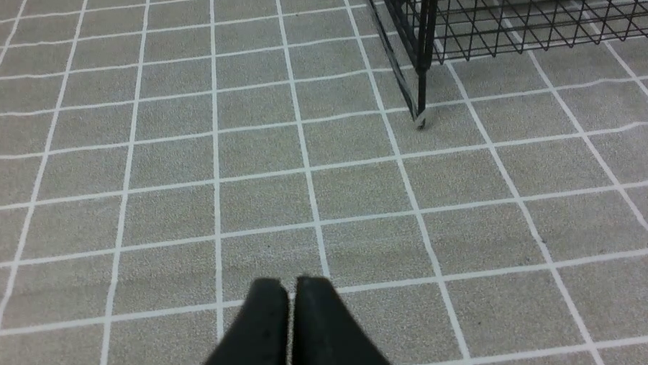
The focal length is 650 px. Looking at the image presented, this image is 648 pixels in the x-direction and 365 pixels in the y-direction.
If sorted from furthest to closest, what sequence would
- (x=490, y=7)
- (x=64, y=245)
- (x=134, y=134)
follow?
(x=490, y=7), (x=134, y=134), (x=64, y=245)

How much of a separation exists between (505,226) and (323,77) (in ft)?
0.50

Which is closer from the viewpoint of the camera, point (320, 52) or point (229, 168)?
point (229, 168)

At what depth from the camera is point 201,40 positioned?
443mm

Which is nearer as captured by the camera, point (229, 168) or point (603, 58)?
point (229, 168)

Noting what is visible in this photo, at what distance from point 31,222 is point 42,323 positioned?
0.216 feet

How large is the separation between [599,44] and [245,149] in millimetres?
232

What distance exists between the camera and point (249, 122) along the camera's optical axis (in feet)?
1.24

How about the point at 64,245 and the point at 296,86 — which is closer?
the point at 64,245

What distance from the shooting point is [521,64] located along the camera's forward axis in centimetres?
40.6

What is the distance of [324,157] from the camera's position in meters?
0.35

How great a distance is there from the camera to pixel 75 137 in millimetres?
375

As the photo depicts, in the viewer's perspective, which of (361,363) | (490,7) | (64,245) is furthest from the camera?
(490,7)

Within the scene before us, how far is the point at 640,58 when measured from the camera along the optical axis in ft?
1.33

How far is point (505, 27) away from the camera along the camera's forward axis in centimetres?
43.5

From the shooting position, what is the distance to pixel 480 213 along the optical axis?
32.1 centimetres

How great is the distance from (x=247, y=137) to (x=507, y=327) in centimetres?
17.4

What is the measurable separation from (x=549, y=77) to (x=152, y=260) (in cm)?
25.4

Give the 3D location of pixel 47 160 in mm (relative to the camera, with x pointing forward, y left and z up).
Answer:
(360, 157, 12)

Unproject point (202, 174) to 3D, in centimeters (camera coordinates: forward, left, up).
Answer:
(34.8, 6.6, 0.4)

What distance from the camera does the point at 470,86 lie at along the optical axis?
393 mm

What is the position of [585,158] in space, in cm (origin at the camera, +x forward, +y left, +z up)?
(34.6, -13.4, 1.3)

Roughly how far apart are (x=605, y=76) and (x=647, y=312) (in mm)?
166
